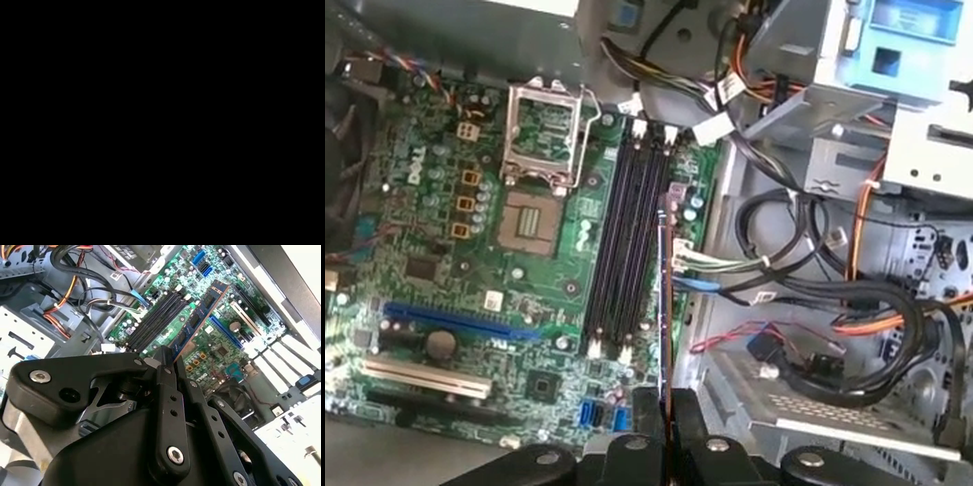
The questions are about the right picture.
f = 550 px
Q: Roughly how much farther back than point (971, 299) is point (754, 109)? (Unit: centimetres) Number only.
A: 6.5
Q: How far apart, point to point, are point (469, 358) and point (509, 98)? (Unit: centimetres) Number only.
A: 17.9
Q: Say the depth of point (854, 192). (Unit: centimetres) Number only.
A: 33.8
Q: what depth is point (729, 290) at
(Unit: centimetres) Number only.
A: 34.7
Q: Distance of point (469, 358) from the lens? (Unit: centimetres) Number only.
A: 37.3
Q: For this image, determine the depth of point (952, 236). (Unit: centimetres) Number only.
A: 35.2
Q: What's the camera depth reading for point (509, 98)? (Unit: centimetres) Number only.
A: 34.5
